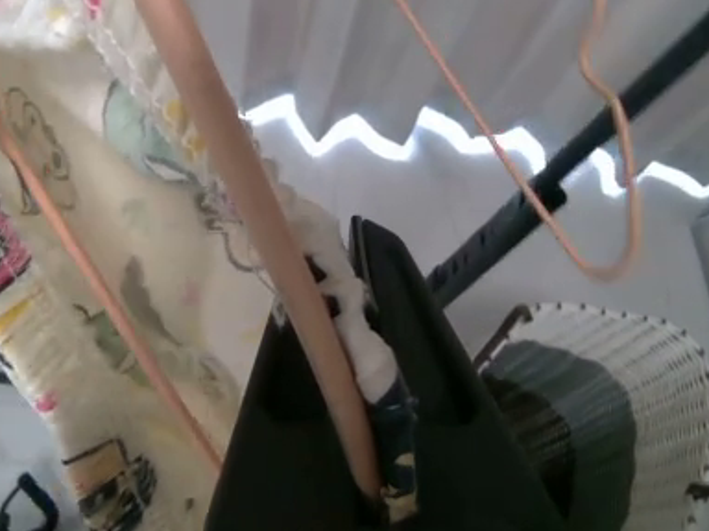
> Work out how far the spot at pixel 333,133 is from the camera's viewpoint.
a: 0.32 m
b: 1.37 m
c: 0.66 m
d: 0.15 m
b
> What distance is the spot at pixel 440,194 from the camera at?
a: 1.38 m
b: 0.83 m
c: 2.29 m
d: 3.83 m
a
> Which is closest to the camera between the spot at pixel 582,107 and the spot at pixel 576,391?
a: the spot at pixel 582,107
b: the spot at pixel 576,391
b
